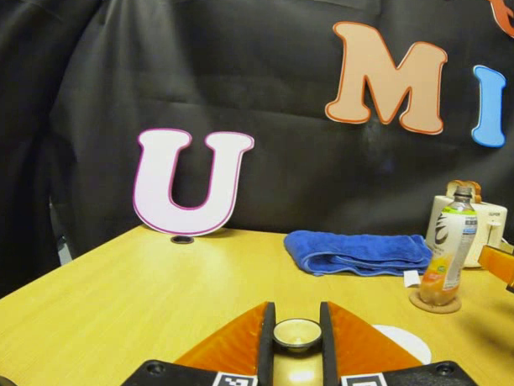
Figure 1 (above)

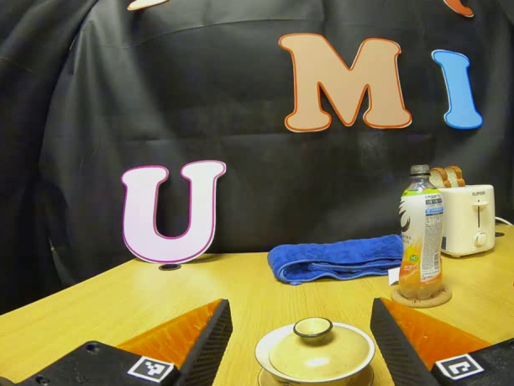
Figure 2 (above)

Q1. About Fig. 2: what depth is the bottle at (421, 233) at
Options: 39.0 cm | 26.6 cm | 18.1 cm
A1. 26.6 cm

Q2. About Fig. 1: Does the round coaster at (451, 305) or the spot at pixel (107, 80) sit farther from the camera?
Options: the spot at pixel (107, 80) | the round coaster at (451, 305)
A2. the spot at pixel (107, 80)

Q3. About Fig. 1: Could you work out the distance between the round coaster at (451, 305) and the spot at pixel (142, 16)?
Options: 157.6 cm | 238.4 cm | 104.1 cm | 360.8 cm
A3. 104.1 cm

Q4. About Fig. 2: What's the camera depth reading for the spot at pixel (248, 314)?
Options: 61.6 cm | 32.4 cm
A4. 32.4 cm

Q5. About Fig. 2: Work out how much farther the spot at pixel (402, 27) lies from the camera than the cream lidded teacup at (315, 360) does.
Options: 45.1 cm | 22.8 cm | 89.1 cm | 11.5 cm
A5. 45.1 cm

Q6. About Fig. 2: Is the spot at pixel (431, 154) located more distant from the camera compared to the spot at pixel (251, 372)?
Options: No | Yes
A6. Yes

